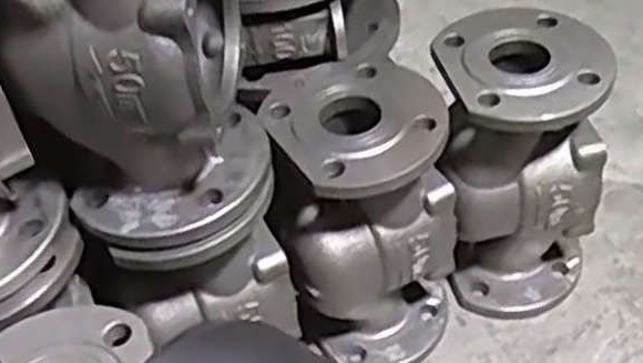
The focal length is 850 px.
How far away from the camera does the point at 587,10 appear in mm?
1195

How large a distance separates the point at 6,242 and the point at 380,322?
1.251 feet

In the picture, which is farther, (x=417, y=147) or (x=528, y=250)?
(x=528, y=250)

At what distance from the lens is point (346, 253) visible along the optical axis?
29.06 inches

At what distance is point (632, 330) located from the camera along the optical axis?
0.850 m

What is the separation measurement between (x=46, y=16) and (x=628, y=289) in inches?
25.26

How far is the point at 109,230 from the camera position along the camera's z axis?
611 mm

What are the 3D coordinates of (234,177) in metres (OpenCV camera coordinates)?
(-0.065, -0.003, 0.638)

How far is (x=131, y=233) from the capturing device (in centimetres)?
61.0

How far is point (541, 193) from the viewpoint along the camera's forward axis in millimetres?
774

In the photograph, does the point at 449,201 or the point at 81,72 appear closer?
the point at 81,72

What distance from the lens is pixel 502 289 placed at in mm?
876

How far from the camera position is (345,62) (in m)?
0.757

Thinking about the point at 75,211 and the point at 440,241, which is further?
the point at 440,241

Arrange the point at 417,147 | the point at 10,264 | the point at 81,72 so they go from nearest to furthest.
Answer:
the point at 81,72 < the point at 10,264 < the point at 417,147

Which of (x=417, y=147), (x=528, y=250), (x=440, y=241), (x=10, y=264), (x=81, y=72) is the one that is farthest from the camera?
(x=528, y=250)

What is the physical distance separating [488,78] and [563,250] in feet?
0.834

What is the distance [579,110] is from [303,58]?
239mm

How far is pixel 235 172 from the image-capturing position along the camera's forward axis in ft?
2.098

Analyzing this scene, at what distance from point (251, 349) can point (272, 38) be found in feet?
1.386

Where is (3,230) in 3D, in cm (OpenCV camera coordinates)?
(-23.0, 3.5, 61.6)

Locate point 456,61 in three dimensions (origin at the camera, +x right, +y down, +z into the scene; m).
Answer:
(0.118, -0.105, 0.743)
